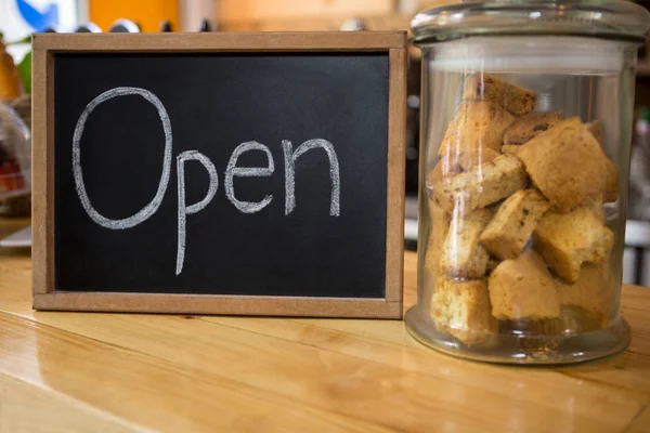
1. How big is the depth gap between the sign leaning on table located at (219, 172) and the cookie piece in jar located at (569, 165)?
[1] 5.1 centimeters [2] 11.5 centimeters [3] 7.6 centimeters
[2]
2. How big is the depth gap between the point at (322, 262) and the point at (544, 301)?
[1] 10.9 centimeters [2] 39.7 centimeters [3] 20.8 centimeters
[1]
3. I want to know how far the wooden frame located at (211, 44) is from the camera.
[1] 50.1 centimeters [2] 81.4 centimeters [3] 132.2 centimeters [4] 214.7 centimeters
[2]
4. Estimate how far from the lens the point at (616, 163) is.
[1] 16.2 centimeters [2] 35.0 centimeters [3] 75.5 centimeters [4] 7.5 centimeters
[3]
